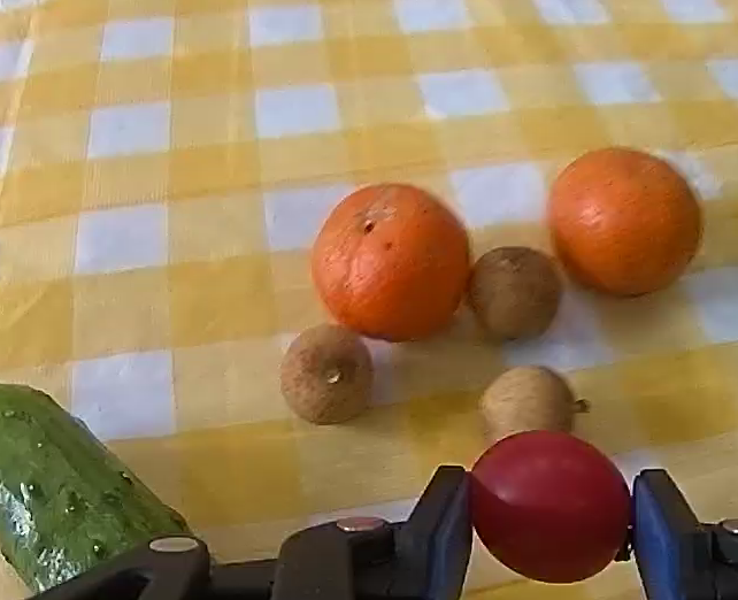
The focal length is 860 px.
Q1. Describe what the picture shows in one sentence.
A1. A gripper holds a round red item above a checked tablecloth with two oranges, three small brown round fruits and a bumpy green vegetable on it.

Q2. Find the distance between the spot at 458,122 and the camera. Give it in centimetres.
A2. 30.8 cm

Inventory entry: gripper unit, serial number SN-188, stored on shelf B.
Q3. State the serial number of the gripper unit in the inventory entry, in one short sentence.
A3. The gripper unit's serial number is SN-188.

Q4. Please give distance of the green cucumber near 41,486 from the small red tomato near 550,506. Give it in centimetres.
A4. 11.1 cm

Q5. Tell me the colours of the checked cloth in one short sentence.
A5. The cloth is yellow and white.

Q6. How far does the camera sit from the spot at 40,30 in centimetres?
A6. 35.0 cm

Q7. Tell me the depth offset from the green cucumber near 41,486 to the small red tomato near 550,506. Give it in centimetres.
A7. -3.9 cm

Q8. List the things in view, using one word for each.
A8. Oranges, longans, cucumber, tomato, tablecloth, gripper

